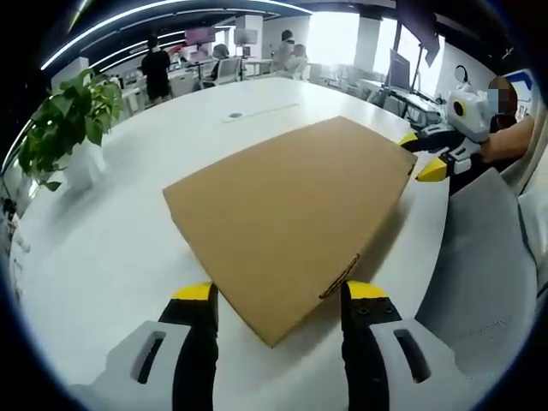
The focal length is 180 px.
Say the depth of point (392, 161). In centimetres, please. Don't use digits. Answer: nineteen centimetres
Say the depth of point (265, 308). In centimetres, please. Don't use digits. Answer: eight centimetres
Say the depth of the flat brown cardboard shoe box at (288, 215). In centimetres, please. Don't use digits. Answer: thirteen centimetres
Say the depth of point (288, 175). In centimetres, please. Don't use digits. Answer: sixteen centimetres
